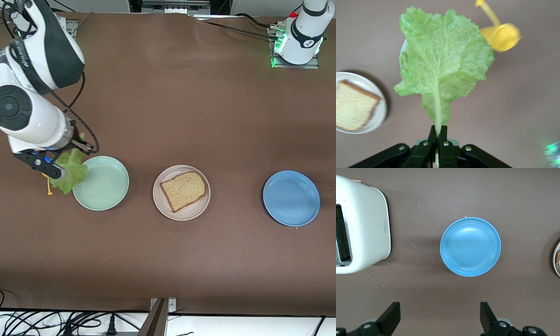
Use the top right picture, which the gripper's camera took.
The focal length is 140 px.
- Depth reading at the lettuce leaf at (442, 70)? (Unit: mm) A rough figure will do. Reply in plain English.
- Seen from the camera, the lettuce leaf at (442, 70) lies at a depth of 148mm.
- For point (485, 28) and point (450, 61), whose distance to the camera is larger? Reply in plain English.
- From the camera's viewpoint, the farther of point (485, 28) and point (450, 61) is point (485, 28).
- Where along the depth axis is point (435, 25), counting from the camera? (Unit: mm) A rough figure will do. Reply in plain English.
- The scene depth at point (435, 25) is 141mm.
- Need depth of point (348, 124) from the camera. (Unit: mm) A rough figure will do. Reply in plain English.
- Along the camera's viewing axis, point (348, 124) is 406mm out.
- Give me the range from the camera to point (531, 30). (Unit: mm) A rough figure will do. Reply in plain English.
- Point (531, 30) is at a depth of 377mm.
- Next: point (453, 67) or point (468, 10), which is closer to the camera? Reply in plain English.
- Of point (453, 67) and point (468, 10), the lower depth value goes to point (453, 67).
